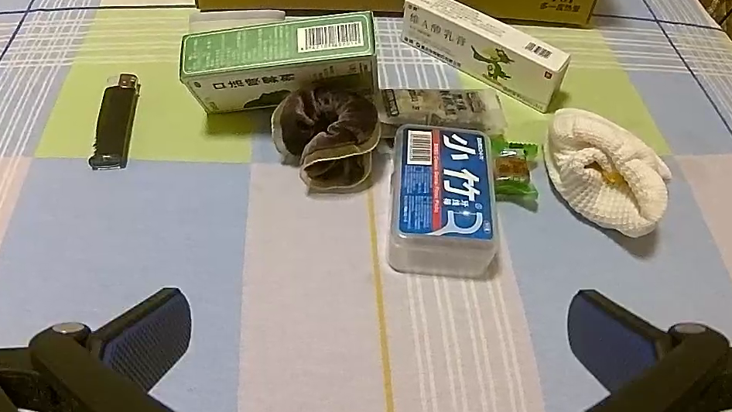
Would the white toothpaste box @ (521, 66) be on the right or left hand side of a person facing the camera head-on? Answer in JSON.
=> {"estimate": "left"}
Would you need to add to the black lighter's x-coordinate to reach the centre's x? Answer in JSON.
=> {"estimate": "yes"}
